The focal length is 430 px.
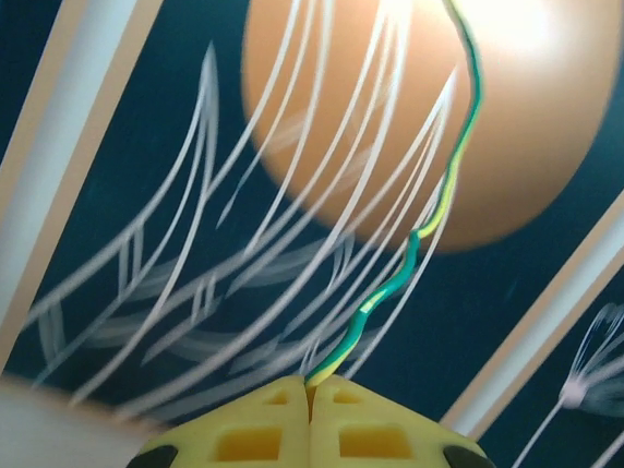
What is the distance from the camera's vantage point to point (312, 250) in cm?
27.8

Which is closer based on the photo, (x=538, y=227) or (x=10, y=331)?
(x=10, y=331)

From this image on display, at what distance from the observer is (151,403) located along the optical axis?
0.979 feet

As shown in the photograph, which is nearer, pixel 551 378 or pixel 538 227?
pixel 538 227

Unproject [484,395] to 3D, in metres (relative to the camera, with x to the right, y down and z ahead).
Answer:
(0.138, 0.129, 0.343)

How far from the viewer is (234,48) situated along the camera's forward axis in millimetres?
232

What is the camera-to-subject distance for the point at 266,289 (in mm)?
283

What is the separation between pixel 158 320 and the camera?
0.914 ft

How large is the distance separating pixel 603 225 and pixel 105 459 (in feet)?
1.300

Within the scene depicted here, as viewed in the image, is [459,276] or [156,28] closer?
[156,28]

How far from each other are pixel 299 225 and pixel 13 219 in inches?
6.56

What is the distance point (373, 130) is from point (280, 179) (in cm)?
6.2

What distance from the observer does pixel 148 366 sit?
0.288 meters

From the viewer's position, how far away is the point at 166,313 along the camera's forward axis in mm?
278

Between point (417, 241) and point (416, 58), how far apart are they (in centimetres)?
11.1

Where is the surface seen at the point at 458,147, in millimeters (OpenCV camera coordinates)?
(91, -53, 269)

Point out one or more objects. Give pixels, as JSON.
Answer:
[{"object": "yellow-green cable", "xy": [444, 192]}]

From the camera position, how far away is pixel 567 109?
0.891 ft
